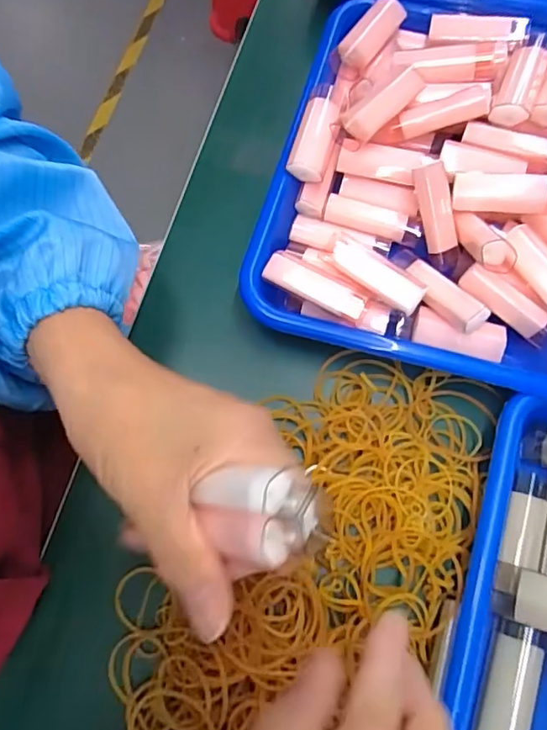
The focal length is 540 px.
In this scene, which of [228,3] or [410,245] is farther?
[228,3]

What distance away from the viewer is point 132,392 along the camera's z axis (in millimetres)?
215

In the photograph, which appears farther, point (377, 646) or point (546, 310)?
point (546, 310)

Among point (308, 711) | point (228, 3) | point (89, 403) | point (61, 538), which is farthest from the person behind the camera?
point (228, 3)

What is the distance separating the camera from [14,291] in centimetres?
24.1

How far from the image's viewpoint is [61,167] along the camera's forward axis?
27.2 centimetres

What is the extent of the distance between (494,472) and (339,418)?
0.08m

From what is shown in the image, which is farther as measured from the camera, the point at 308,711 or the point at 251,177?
the point at 251,177

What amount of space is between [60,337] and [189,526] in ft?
0.32

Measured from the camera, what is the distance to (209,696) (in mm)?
246

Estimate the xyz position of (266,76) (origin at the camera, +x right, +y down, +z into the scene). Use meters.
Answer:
(-0.005, -0.210, 0.385)

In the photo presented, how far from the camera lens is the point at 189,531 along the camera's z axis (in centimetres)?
20.6

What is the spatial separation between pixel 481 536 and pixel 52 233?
251 millimetres

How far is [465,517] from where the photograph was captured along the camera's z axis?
0.946ft

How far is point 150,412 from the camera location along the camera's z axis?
0.21m

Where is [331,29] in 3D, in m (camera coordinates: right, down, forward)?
(0.038, -0.218, 0.344)

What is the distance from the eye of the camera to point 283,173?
323 mm

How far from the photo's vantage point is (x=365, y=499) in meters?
0.28

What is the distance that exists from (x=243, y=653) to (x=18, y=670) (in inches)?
5.81

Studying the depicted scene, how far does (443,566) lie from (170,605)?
14.1 centimetres

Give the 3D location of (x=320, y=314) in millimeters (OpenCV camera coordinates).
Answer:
(26, -28, 298)

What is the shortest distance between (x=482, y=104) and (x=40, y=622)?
396 millimetres

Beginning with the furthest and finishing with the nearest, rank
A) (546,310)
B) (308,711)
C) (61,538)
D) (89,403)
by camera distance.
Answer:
(61,538)
(546,310)
(89,403)
(308,711)
